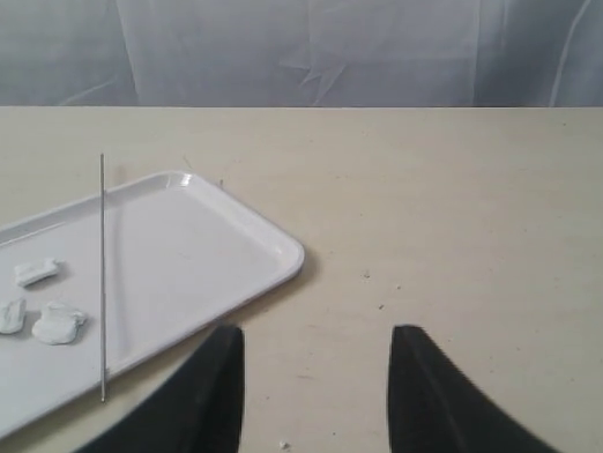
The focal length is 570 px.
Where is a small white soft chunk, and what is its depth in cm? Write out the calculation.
Position in the image: (60, 321)
Endpoints: (49, 343), (68, 305)
Span in the image = sqrt((68 - 49)^2 + (343 - 305)^2) = 42 px
Real span: about 2.7 cm
Depth = focal length * real span / span in the image = 570 * 2.7 / 42 = 36.6 cm
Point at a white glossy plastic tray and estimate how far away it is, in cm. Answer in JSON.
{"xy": [191, 254], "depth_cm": 43.2}
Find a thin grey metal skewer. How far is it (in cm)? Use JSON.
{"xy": [104, 370], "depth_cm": 32.9}
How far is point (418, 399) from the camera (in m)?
0.093
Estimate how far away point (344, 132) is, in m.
0.610
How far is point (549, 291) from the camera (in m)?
0.397
